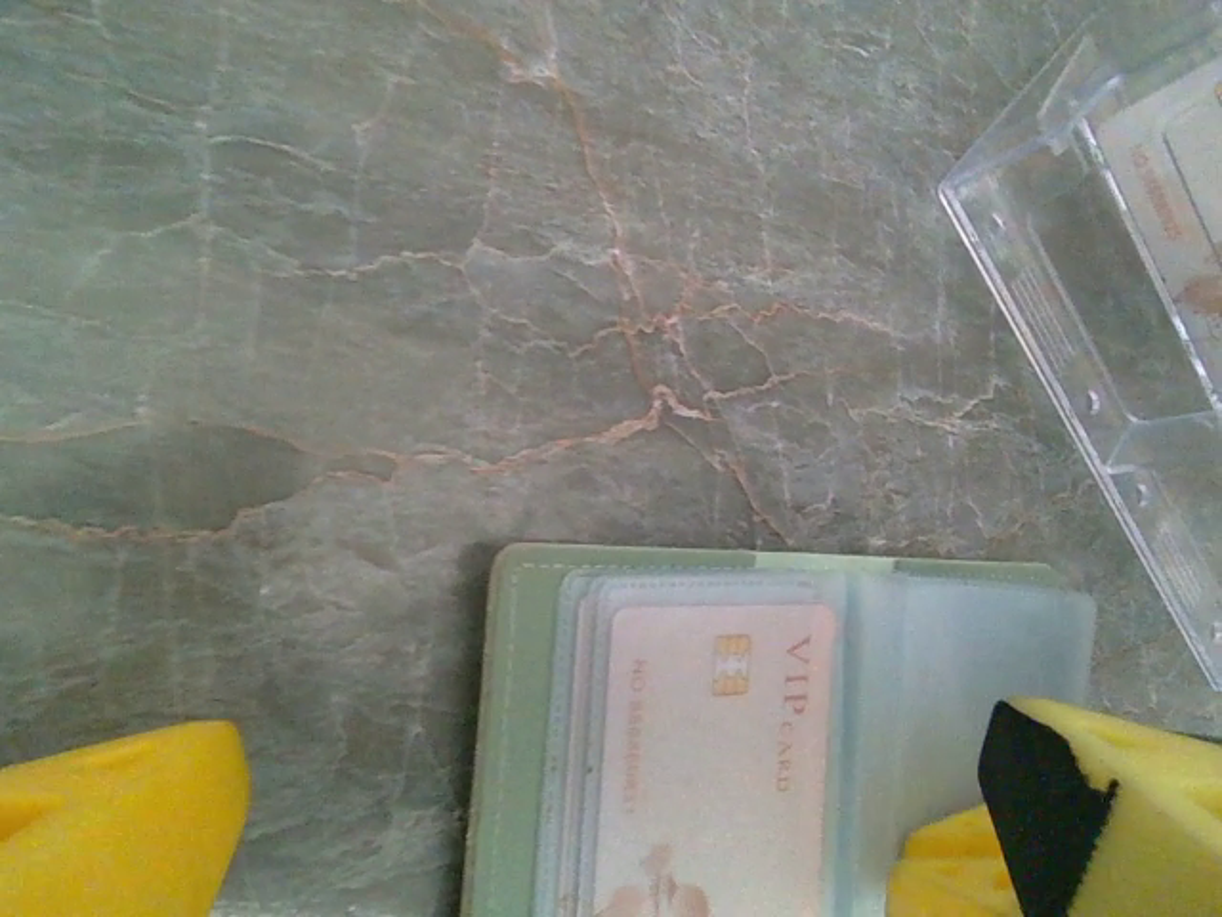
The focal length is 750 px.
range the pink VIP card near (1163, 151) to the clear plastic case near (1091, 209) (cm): 2
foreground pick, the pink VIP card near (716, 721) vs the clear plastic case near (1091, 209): pink VIP card
